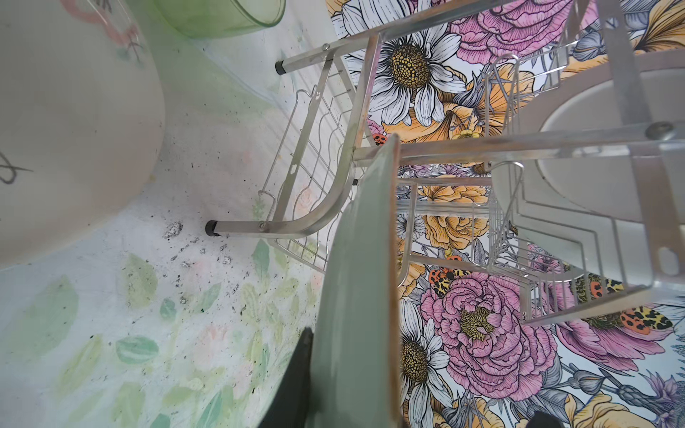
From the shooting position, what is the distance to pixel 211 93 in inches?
9.89

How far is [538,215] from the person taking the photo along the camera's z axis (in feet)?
0.655

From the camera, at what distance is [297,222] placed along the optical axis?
7.79 inches

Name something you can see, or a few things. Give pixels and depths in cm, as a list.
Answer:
- cream plate [74,129]: 16.2 cm

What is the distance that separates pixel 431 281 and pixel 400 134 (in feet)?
1.642

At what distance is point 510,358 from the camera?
68.8cm

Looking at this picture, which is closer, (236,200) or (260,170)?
(236,200)

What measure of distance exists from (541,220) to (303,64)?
30.8 centimetres

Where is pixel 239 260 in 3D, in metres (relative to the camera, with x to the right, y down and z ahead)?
(-0.114, 0.062, 0.291)

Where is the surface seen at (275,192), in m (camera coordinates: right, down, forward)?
(-0.084, -0.018, 0.345)

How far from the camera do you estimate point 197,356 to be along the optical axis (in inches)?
9.74

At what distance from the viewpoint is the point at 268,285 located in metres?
0.337

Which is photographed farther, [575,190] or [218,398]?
[218,398]

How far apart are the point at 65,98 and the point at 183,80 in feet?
0.288

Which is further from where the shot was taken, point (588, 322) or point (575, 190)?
point (588, 322)

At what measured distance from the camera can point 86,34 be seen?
0.523 feet

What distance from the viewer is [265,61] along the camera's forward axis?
0.319 metres

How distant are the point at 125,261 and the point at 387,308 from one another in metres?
0.221
